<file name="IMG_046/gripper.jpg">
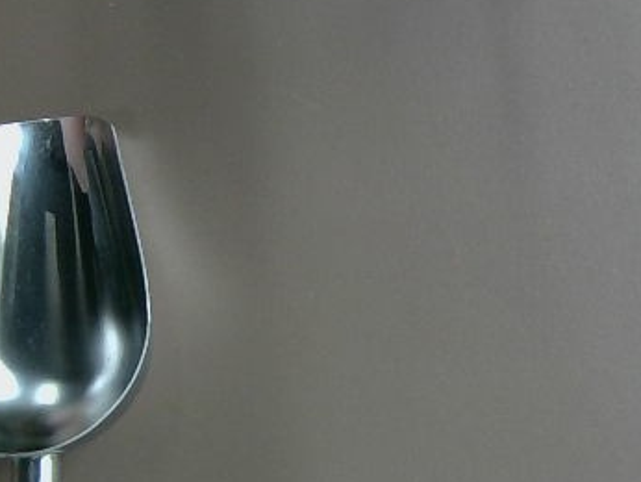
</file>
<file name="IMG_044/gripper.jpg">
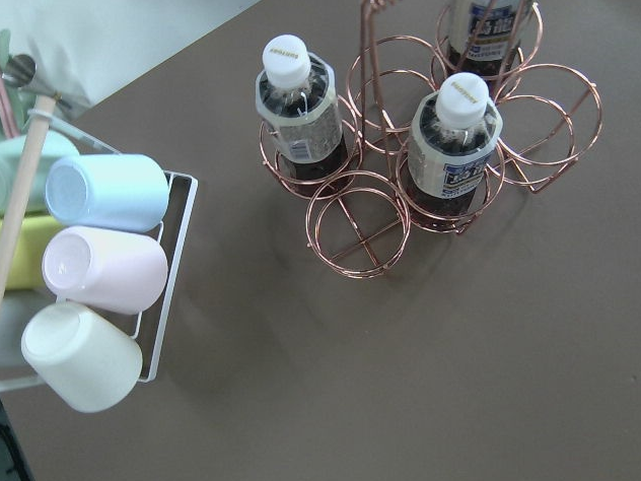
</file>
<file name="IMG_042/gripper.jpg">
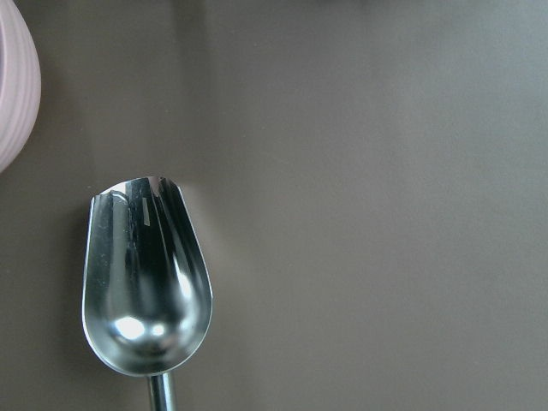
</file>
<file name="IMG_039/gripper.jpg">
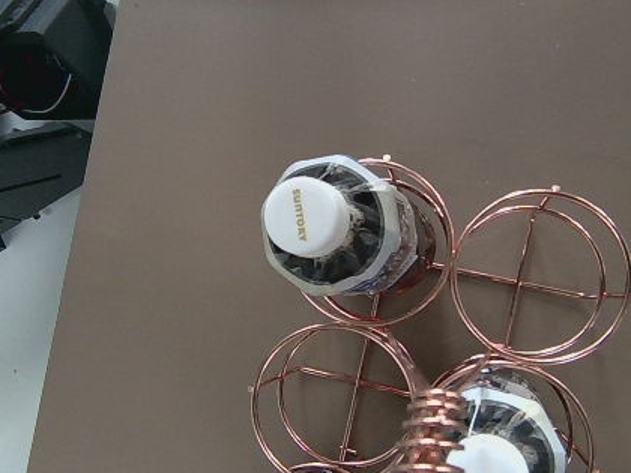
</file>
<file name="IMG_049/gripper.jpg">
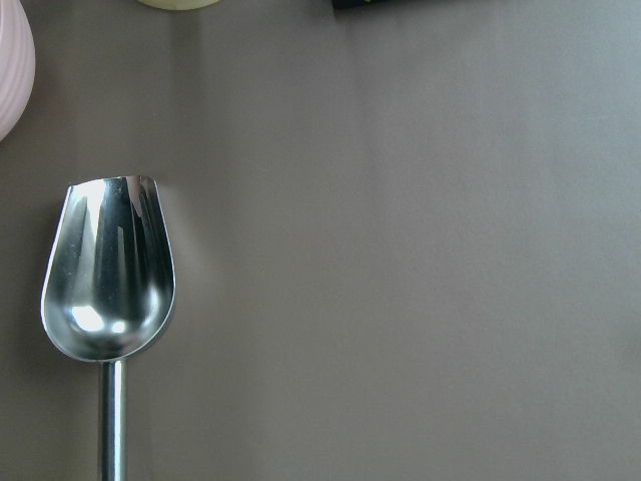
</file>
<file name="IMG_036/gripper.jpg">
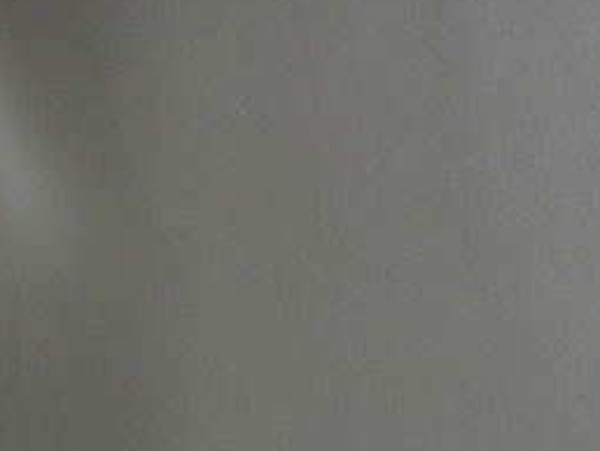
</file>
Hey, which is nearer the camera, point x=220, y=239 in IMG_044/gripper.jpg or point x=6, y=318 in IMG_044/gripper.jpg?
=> point x=6, y=318 in IMG_044/gripper.jpg
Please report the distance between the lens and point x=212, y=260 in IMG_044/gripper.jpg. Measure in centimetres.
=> 52.0 centimetres
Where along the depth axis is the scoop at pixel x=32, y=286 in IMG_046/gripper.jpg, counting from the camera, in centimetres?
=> 37.8 centimetres
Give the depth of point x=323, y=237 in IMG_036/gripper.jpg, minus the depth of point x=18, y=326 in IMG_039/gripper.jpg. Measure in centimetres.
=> -24.3 centimetres
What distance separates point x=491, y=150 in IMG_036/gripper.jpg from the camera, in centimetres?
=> 37.7 centimetres
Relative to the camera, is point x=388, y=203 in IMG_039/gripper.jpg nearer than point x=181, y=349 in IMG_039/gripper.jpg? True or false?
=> true
